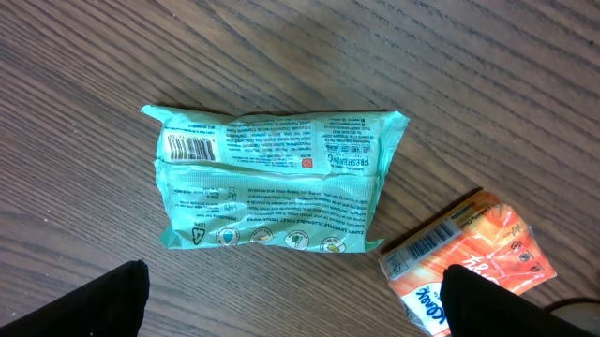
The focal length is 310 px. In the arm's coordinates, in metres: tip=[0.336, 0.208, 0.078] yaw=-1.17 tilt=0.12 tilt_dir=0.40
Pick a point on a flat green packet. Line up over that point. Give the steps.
Flat green packet: pixel (272, 183)
Going straight down, the gripper lands at: (297, 198)
Gap right in the image ≈ -0.013 m
Gap up in the image ≈ 0.008 m
Image right, in the arm's axes = (cos(yaw), sin(yaw)) = (cos(-1.17), sin(-1.17)) = (0.390, -0.921)
Image up, in the arm's axes = (-sin(yaw), cos(yaw)) = (0.921, 0.390)
Move = gap right × image right + gap up × image up = -0.013 × (0.390, -0.921) + 0.008 × (0.921, 0.390) = (0.002, 0.015) m
New position = tip + move = (0.336, 0.208) + (0.002, 0.015) = (0.338, 0.223) m
Length of the move = √(0.002² + 0.015²) = 0.015 m
Lined up before the move (within 0.02 m)? 0.015 < 0.02, so yes
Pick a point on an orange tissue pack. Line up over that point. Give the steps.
Orange tissue pack: pixel (470, 257)
Going straight down, the gripper lands at: (297, 198)
Gap right in the image ≈ 0.091 m
Gap up in the image ≈ -0.032 m
Image right, in the arm's axes = (cos(yaw), sin(yaw)) = (cos(-1.17), sin(-1.17)) = (0.390, -0.921)
Image up, in the arm's axes = (-sin(yaw), cos(yaw)) = (0.921, 0.390)
Move = gap right × image right + gap up × image up = 0.091 × (0.390, -0.921) + (-0.032) × (0.921, 0.390) = (0.006, -0.096) m
New position = tip + move = (0.336, 0.208) + (0.006, -0.096) = (0.342, 0.112) m
Length of the move = √(0.006² + (-0.096)²) = 0.096 m
Lined up before the move (within 0.02 m)? 0.096 ≥ 0.02, so no
